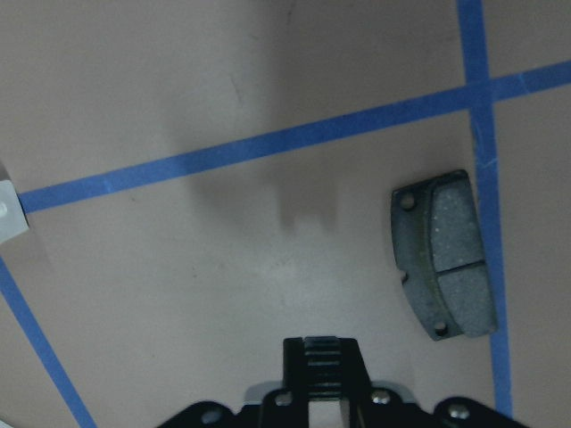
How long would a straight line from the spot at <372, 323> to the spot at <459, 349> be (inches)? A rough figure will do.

2 inches

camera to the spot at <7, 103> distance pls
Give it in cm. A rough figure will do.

18 centimetres

